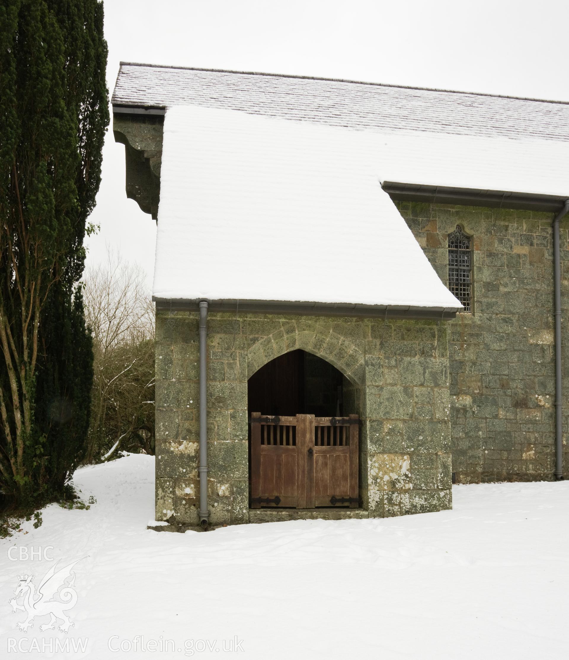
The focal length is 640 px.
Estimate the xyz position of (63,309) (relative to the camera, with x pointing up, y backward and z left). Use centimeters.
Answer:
(27, -853, 293)

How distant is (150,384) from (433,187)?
394 inches

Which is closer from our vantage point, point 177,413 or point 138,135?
point 177,413

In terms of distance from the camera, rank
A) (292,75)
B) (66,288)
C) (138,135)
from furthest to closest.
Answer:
(292,75) → (138,135) → (66,288)

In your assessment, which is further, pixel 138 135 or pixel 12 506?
pixel 138 135

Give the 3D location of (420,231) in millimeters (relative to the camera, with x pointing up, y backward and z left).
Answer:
(1524, -9969, -2097)

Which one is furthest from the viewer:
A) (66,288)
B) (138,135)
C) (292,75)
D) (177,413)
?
(292,75)

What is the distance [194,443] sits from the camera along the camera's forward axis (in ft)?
23.5

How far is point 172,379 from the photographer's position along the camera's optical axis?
23.7ft

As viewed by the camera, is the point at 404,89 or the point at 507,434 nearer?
the point at 507,434

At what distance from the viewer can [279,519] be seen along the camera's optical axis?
731 centimetres

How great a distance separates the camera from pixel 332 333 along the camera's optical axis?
769cm

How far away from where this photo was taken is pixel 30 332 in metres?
8.02

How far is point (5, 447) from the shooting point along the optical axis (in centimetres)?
759

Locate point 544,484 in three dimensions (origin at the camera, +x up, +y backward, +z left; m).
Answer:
(-2.25, -9.38, -3.79)

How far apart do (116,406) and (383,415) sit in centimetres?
1101

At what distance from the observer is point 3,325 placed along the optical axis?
752cm

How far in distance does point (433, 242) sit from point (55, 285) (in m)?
5.58

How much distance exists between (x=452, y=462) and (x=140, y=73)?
9244mm

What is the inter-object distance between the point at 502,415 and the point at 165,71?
915 centimetres

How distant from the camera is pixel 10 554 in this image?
625 cm

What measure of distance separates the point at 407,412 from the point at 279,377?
3589mm

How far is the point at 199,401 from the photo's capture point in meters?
7.23
